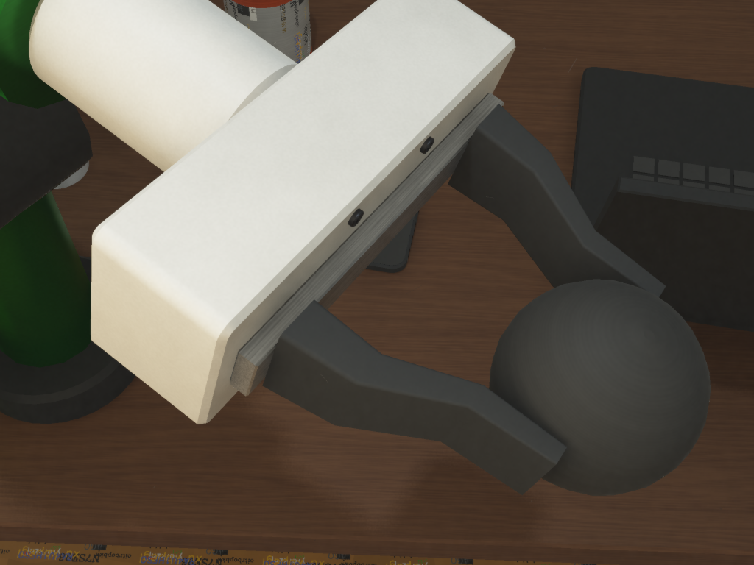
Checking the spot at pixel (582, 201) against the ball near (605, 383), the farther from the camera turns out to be the spot at pixel (582, 201).
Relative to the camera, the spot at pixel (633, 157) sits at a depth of 734 mm.
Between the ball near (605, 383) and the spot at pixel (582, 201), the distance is 502 mm.
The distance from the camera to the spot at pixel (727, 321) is 646 mm.
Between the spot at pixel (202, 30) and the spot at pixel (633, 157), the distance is 543 mm.
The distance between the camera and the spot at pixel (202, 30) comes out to 251 mm.
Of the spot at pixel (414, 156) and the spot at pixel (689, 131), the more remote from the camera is the spot at pixel (689, 131).
